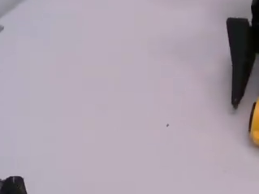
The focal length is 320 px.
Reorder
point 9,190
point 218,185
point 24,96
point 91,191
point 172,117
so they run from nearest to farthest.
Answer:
point 9,190
point 218,185
point 91,191
point 172,117
point 24,96

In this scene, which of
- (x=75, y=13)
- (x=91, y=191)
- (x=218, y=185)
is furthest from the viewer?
(x=75, y=13)

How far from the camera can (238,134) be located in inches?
10.46

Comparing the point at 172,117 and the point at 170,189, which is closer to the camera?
the point at 170,189

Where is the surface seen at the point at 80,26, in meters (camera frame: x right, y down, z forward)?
(-0.065, -0.096, 0.441)

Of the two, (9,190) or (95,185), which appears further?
(95,185)

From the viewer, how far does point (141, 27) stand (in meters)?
0.408

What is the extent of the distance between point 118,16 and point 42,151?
0.705ft

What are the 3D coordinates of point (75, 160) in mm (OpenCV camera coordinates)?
(-46, 55, 292)

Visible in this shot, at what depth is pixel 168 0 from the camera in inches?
17.18

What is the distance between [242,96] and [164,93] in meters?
0.079

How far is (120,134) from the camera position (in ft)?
0.980

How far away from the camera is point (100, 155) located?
0.947ft

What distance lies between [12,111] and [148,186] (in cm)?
17.8

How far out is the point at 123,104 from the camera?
0.323 m

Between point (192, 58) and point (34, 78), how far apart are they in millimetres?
183

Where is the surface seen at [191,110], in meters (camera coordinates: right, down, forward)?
(0.059, 0.013, 0.296)

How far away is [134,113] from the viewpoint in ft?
1.023

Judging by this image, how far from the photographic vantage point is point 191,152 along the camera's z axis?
0.875ft

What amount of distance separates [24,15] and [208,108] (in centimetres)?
33.3

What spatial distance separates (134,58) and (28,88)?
12.3cm

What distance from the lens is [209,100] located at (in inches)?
11.78

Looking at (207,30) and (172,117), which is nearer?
(172,117)
